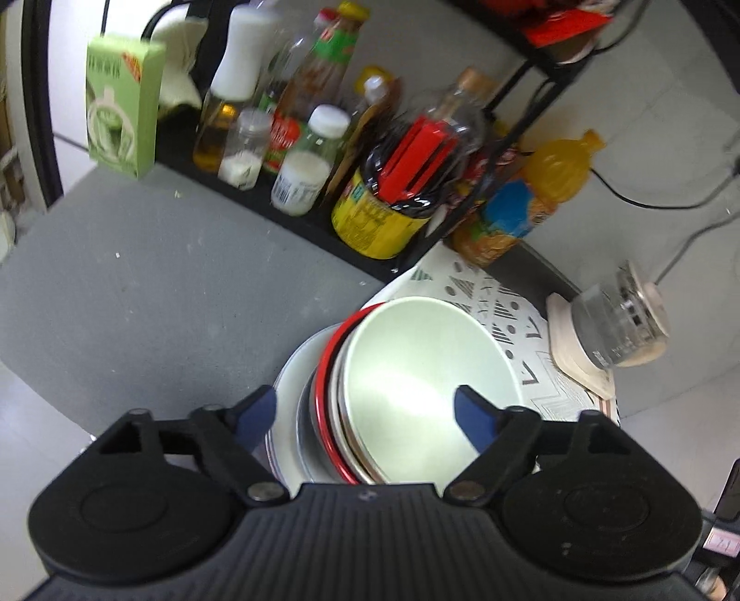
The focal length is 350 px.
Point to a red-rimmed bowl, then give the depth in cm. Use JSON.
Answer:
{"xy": [322, 398], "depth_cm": 20.6}

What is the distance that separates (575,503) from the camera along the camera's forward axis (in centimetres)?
4.9

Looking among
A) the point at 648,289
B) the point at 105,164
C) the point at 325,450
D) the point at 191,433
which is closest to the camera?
the point at 191,433

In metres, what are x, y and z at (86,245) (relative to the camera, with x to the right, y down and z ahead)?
(-0.290, -0.063, 0.264)

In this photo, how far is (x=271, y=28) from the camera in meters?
0.239

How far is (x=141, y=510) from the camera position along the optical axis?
0.148ft

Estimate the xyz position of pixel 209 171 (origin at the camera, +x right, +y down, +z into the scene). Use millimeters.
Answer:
(-191, -165, 365)

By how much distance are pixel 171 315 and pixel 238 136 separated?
7.78 inches

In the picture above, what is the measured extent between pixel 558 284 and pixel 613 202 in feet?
0.656

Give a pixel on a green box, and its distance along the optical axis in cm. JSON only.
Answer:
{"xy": [123, 97], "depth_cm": 23.3}

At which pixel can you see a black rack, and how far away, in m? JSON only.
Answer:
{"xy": [295, 223], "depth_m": 0.387}

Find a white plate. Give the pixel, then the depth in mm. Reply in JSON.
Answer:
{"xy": [289, 393], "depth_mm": 258}

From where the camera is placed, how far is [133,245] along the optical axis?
293 mm

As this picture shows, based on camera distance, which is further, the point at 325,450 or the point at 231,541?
the point at 325,450

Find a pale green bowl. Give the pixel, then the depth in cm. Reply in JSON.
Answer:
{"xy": [416, 370], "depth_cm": 27.6}

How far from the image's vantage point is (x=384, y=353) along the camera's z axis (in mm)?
258

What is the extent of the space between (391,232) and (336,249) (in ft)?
0.239

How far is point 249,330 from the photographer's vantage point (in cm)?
31.7

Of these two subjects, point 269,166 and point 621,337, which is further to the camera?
point 621,337

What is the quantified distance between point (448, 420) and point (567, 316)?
396mm

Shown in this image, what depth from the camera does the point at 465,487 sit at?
0.200 feet

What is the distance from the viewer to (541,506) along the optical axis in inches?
2.00
